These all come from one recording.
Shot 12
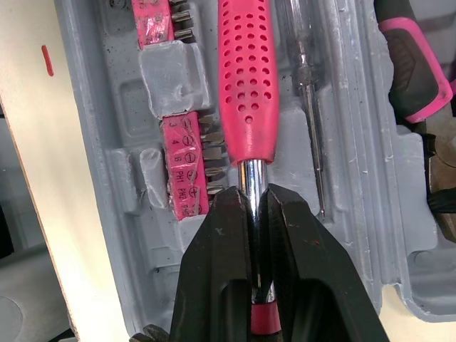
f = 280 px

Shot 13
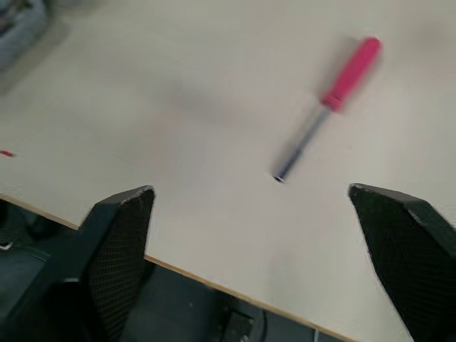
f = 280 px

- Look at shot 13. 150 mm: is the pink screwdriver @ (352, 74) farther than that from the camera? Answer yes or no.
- yes
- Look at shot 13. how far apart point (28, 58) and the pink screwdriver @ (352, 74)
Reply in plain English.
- 281 mm or so.
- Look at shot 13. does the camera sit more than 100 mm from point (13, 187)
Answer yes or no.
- yes
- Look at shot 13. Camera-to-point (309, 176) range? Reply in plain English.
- Roughly 229 mm.
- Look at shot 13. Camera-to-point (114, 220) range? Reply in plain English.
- It's roughly 68 mm from the lens.
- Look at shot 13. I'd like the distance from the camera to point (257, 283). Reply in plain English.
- 204 mm, roughly.
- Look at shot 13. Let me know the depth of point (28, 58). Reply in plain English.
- That's 236 mm.
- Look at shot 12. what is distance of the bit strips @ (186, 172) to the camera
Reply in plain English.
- The depth is 127 mm.
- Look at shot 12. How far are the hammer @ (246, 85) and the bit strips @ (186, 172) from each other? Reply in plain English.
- About 49 mm apart.
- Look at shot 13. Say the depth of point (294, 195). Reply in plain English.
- The depth is 222 mm.
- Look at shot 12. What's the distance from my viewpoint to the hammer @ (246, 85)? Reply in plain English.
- The hammer @ (246, 85) sits about 98 mm away.
